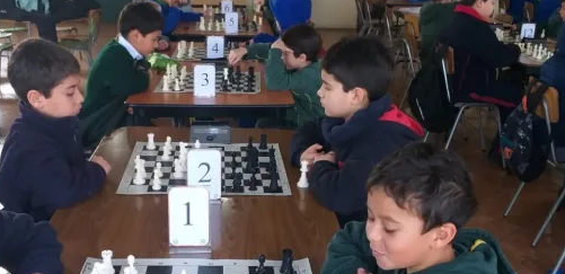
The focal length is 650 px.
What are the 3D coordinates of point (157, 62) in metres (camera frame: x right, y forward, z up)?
(-0.74, 3.84, 0.44)

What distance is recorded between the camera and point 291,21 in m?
4.98

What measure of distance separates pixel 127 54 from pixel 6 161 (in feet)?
4.83

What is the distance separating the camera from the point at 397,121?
6.66 feet

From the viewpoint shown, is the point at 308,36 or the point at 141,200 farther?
the point at 308,36

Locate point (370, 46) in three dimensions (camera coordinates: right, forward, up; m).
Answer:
(0.28, 2.14, 0.29)

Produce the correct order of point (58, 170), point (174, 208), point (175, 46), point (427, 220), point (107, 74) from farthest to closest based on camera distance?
point (175, 46), point (107, 74), point (58, 170), point (174, 208), point (427, 220)

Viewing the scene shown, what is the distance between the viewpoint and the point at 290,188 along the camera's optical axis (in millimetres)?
2020

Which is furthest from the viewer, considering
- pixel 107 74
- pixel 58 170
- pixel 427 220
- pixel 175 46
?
pixel 175 46

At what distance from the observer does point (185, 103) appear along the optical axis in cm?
305

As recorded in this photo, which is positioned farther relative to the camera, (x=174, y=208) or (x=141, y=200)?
(x=141, y=200)

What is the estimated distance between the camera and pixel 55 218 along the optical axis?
1755 mm

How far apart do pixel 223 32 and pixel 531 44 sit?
7.80ft

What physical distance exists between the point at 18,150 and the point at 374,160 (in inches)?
41.6

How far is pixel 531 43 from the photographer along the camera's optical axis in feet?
17.0

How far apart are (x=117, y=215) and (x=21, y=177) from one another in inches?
13.8

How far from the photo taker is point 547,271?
3.16m

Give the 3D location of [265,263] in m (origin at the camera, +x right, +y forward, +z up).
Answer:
(-0.04, 1.52, -0.30)

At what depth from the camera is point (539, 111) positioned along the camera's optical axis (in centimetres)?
337

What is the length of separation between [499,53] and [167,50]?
2.27m

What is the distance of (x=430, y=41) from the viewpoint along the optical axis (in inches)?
218

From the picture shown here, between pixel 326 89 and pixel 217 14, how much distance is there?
4297 millimetres
